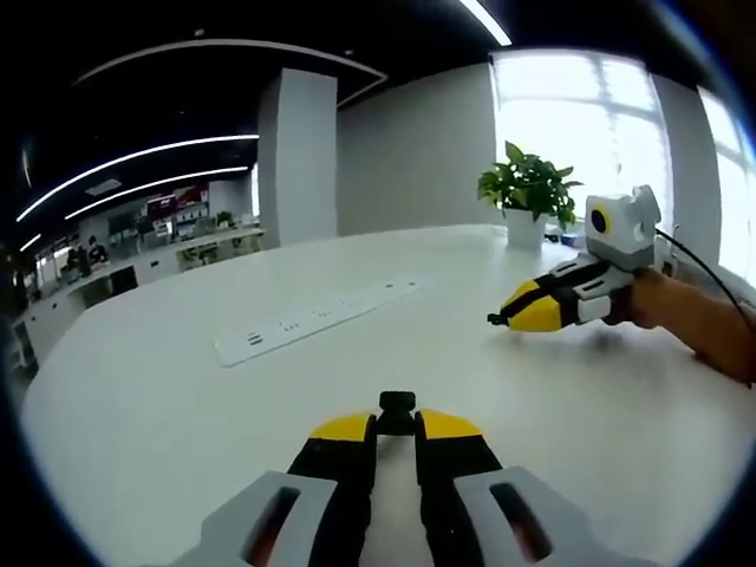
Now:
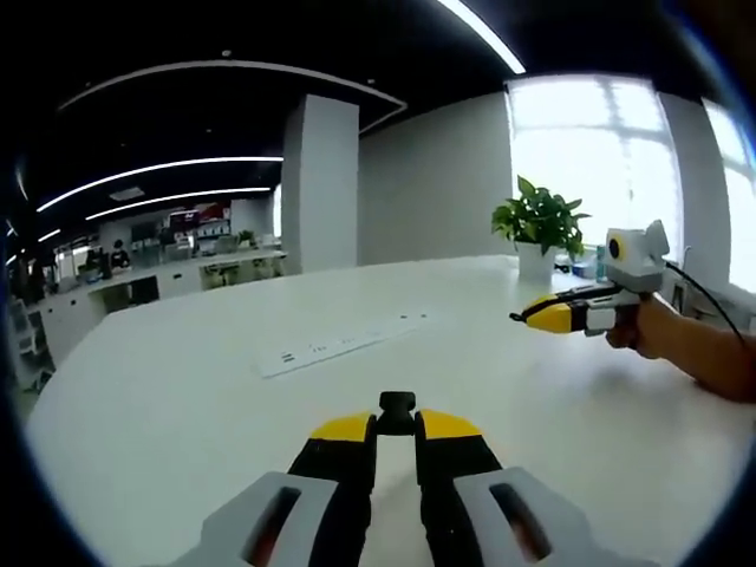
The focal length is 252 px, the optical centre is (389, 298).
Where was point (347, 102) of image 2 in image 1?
[325, 74]
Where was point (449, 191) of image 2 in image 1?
[431, 162]
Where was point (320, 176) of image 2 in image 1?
[298, 150]
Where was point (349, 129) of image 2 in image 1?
[326, 102]
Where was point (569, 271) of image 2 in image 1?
[558, 241]
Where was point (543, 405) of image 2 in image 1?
[562, 384]
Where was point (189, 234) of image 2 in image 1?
[167, 220]
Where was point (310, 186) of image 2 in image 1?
[287, 160]
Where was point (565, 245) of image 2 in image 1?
[556, 213]
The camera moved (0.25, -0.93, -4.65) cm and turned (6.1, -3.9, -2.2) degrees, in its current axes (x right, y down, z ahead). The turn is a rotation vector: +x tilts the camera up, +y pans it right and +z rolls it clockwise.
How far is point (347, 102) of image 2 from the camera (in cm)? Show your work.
Same point in image 1: (325, 74)
Lens distortion: too large to triangulate
Depth ≈ 228.1 cm
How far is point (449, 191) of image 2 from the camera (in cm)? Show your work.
Same point in image 1: (431, 162)
Lens distortion: too large to triangulate
Depth ≈ 253.8 cm
